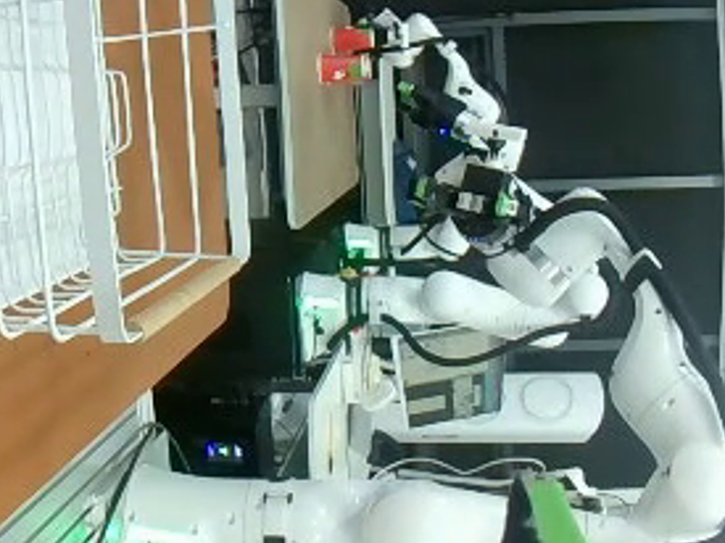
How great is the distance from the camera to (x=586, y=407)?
166.58 inches

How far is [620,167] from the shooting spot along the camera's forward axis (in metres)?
4.66

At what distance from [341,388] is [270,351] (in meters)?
0.34

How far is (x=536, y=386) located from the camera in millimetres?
4232

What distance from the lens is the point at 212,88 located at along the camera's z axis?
1.21 meters

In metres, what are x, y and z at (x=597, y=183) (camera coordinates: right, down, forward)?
(1.184, -0.433, 4.701)

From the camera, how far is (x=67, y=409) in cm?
73.3

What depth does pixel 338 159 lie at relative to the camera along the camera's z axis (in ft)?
8.60

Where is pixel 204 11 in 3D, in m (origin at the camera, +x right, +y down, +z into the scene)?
(-0.198, -0.332, 1.179)

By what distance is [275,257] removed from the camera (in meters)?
2.17

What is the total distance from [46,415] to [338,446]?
6.017 feet

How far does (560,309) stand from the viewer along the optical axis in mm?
1420

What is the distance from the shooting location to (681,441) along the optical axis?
42.86 inches

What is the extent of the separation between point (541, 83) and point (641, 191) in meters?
0.73

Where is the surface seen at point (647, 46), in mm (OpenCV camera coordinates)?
(1424, -1090, 4502)

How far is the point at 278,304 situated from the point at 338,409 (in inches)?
16.13
